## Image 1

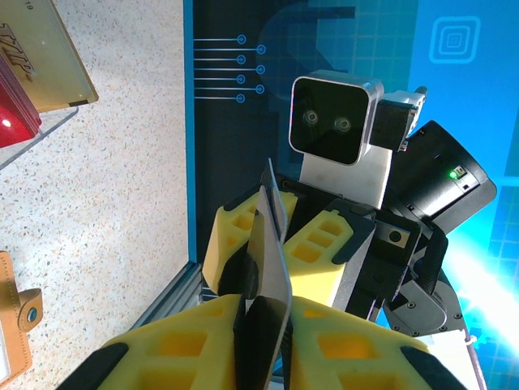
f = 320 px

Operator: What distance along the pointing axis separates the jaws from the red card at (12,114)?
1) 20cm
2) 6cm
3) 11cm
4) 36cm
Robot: 3) 11cm
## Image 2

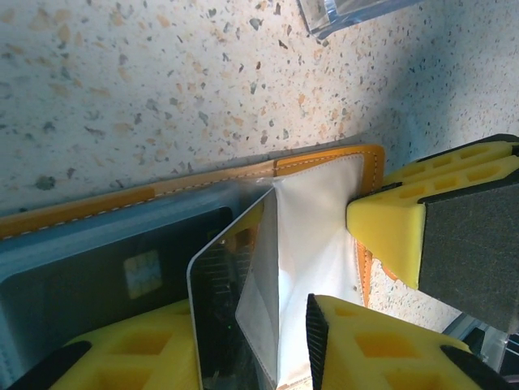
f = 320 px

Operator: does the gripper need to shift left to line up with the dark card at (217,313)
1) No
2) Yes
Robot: 2) Yes
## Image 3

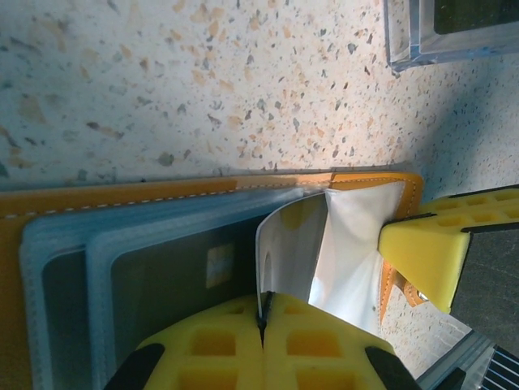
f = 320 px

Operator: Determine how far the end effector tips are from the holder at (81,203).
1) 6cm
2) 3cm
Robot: 1) 6cm
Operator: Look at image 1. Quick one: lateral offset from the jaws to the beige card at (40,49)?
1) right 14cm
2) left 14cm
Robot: 2) left 14cm
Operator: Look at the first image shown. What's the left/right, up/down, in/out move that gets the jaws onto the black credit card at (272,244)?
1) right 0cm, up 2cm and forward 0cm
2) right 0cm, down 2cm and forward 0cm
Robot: 1) right 0cm, up 2cm and forward 0cm
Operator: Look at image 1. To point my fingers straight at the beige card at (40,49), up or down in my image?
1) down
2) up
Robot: 2) up
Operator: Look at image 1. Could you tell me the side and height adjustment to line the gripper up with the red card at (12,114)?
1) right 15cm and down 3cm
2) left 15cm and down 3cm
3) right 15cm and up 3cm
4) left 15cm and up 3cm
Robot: 4) left 15cm and up 3cm
